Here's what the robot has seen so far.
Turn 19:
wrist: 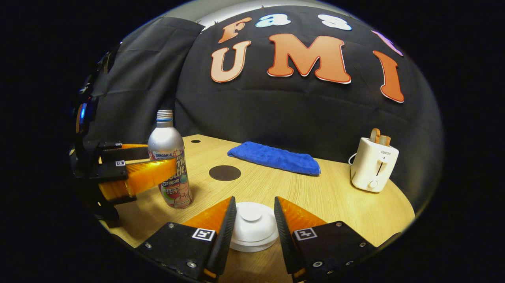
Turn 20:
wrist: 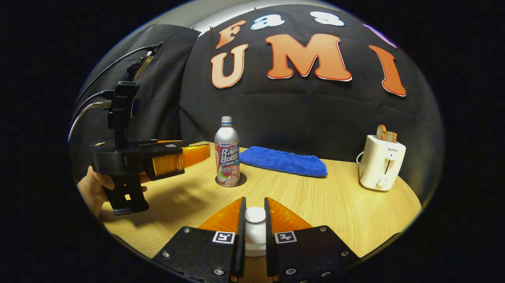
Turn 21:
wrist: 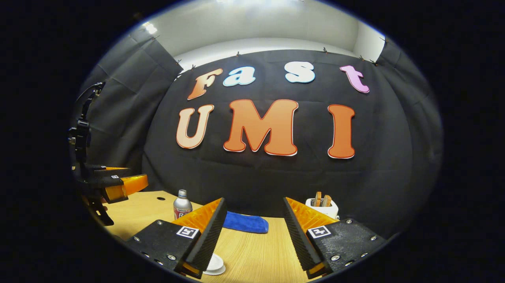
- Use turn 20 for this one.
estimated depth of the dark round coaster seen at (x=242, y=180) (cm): 35
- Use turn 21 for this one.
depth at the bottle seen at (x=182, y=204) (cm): 28
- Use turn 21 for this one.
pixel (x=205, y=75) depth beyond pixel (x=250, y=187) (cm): 23
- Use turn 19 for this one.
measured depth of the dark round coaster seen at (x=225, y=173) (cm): 35
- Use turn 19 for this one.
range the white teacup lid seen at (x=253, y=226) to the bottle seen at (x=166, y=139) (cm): 17
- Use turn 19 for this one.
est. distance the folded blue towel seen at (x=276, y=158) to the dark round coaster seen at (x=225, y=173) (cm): 20
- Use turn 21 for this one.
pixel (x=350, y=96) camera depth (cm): 47
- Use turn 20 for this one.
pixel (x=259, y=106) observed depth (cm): 53
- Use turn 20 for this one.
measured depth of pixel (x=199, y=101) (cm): 69
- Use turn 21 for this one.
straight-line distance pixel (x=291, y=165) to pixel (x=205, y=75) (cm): 92
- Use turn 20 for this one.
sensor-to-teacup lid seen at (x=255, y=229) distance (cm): 9
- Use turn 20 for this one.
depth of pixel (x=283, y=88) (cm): 45
